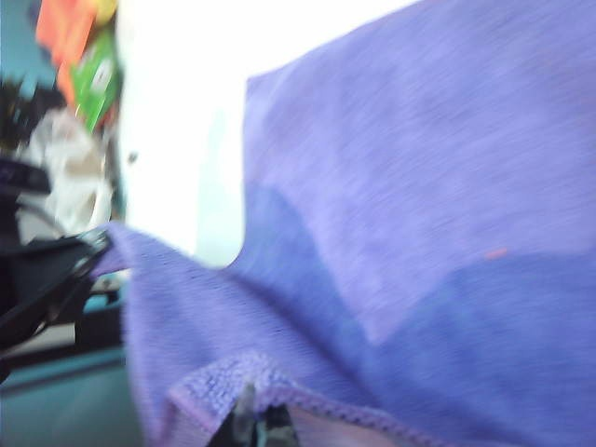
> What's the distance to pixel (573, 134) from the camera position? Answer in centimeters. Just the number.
13.8
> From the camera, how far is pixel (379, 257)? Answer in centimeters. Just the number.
21.9
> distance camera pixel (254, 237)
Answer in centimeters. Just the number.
33.8
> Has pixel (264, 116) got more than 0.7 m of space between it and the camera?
no
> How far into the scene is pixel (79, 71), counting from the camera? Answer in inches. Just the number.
27.0
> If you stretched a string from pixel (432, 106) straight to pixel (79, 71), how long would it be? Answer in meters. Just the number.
0.682
